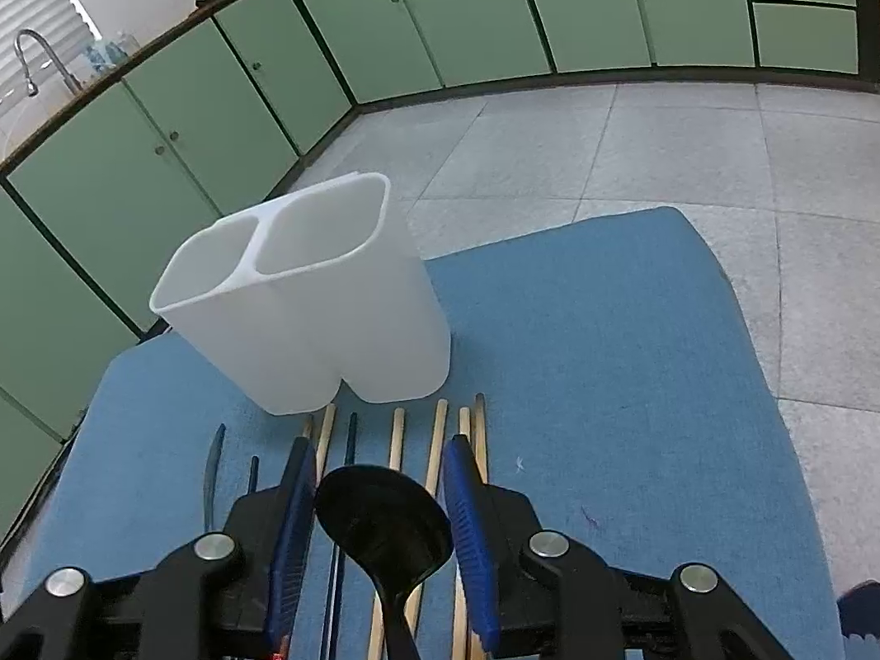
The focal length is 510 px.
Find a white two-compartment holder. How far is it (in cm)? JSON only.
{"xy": [303, 292], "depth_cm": 23.9}
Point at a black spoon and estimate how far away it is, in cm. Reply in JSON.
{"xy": [386, 523], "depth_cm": 10.9}
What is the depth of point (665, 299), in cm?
27.5
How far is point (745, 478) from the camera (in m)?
0.19
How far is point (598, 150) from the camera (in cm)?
124.1
